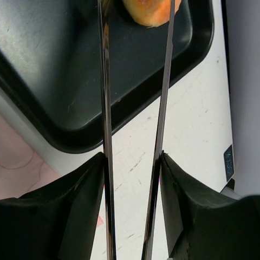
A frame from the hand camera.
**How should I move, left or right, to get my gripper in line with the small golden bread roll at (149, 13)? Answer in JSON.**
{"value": "right"}

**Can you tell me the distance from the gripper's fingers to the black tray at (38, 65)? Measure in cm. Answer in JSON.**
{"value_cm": 10.9}

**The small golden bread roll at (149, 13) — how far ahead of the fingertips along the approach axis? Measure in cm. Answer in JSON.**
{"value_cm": 12.3}

